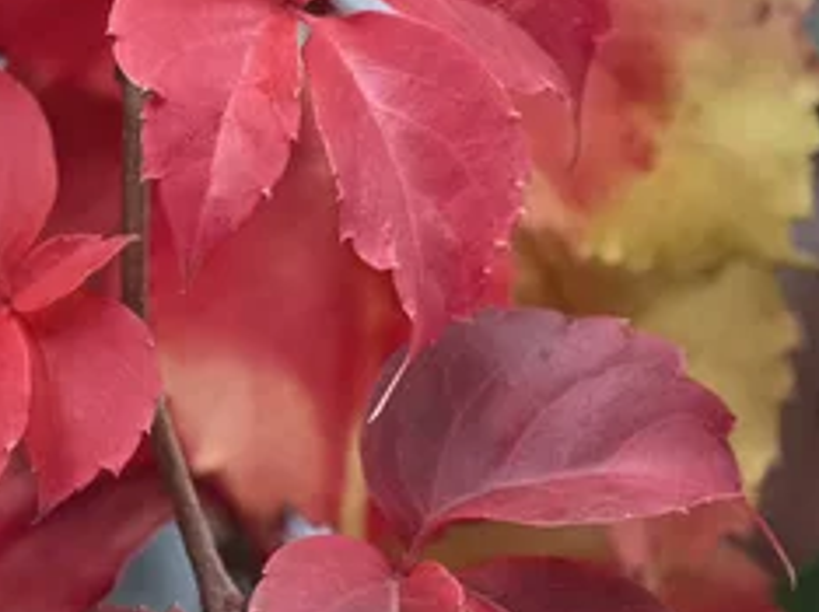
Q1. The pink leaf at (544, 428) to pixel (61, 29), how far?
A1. 12.0 centimetres

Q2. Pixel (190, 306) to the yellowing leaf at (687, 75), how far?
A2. 10.4 centimetres

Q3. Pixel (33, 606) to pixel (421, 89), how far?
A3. 13.3 centimetres

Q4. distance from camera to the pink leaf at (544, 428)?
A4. 51.4 centimetres

